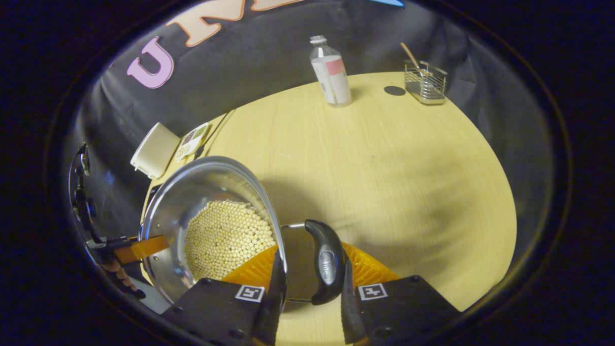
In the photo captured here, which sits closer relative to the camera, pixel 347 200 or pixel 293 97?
pixel 347 200

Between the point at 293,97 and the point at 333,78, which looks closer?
the point at 333,78

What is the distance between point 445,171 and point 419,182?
0.160ft

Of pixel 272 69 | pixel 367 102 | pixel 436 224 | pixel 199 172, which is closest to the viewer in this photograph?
pixel 436 224

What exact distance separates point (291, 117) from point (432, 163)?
258mm

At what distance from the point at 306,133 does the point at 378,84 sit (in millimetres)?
228

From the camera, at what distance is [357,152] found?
0.688ft

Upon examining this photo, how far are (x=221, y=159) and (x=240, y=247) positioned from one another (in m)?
0.12

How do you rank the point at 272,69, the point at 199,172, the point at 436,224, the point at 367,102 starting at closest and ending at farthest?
the point at 436,224 → the point at 199,172 → the point at 367,102 → the point at 272,69

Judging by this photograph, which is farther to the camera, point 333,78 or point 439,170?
point 333,78

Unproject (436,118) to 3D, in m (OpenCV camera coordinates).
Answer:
(0.227, -0.113, 0.203)

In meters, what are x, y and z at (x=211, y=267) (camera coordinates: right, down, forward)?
(-0.132, 0.143, 0.155)

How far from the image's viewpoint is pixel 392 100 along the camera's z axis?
0.826ft

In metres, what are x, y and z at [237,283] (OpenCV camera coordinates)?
(-0.042, 0.074, 0.068)

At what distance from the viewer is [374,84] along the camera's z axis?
297mm

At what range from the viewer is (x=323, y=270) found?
0.293 ft

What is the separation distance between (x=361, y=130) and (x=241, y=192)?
7.81 inches

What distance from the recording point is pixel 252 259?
0.336ft

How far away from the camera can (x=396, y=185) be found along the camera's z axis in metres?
0.17

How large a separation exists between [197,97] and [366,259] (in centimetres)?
60.1

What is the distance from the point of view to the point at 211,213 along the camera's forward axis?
19.6 centimetres

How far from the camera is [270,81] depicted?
38.5 cm

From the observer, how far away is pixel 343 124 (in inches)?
9.69
